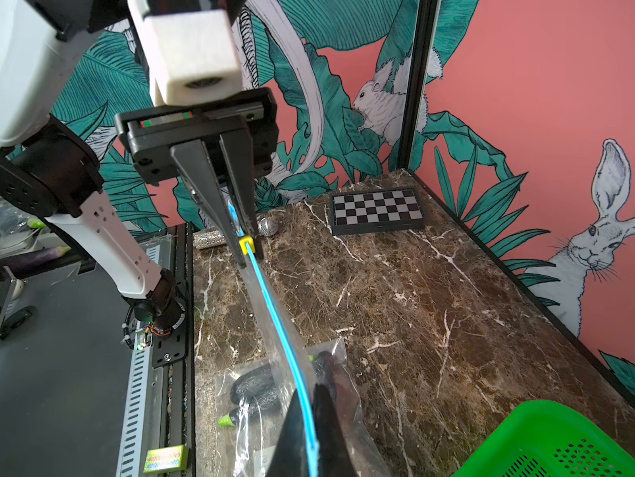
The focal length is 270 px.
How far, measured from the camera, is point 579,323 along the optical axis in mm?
525

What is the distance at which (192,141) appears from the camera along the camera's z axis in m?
0.160

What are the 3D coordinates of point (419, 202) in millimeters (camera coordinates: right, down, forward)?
(272, -88, 731)

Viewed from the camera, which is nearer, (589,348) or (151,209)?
(589,348)

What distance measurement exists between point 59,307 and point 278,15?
0.838m

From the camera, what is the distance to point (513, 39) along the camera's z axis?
1.686 feet

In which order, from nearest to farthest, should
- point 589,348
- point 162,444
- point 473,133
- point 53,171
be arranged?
1. point 53,171
2. point 162,444
3. point 589,348
4. point 473,133

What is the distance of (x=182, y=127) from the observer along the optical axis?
162mm

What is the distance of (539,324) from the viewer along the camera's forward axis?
536mm

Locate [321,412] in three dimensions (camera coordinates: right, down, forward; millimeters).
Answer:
(1, 48, 78)

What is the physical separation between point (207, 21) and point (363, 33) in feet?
2.265

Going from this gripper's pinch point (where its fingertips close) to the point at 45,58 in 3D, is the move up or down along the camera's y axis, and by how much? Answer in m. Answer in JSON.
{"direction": "up", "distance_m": 0.170}

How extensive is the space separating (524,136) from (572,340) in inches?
14.98

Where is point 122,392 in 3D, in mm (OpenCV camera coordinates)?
(-390, 287, 510)

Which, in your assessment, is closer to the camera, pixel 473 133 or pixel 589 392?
pixel 589 392

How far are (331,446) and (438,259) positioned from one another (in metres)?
0.655

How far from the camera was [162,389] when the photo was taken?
0.508m

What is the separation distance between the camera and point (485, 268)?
628mm

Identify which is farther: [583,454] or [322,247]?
[322,247]

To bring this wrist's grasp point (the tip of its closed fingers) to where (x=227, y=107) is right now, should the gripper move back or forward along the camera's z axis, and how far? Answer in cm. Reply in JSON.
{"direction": "forward", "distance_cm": 8.3}

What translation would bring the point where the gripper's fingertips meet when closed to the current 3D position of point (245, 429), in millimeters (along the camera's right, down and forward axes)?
(-125, 260, 362)

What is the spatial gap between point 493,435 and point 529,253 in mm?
384

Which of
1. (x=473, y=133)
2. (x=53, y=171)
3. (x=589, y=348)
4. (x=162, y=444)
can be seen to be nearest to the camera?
(x=53, y=171)

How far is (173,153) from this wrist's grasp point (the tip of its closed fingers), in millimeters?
145

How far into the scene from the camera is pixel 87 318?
2.050 feet

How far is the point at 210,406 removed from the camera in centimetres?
48.6

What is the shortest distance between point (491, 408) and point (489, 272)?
271 mm
